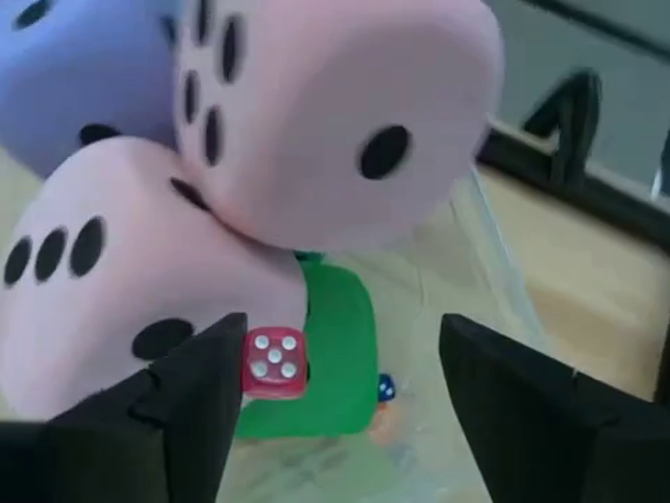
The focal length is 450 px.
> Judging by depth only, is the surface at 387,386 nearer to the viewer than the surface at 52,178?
No.
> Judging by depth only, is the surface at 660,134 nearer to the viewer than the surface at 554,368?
No.
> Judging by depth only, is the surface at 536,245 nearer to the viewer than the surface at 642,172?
Yes.
